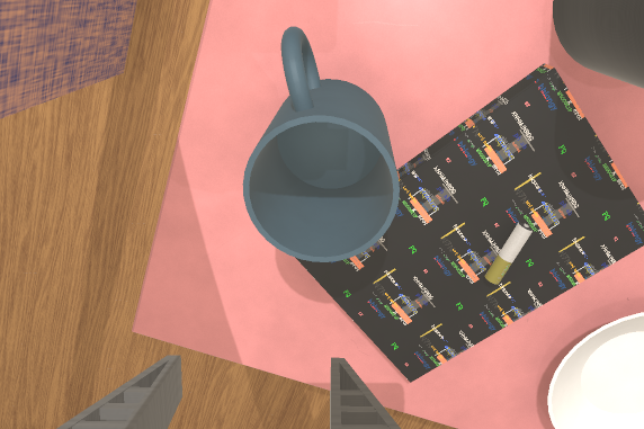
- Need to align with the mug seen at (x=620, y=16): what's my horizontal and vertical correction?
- right 5.7 in; up 3.7 in
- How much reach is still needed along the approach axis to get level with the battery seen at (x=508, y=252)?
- 9.1 in
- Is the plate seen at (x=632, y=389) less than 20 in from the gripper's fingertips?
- yep
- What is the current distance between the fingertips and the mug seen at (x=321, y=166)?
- 9.9 in
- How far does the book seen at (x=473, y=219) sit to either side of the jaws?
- right 4.3 in
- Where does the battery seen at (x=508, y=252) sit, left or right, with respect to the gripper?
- right
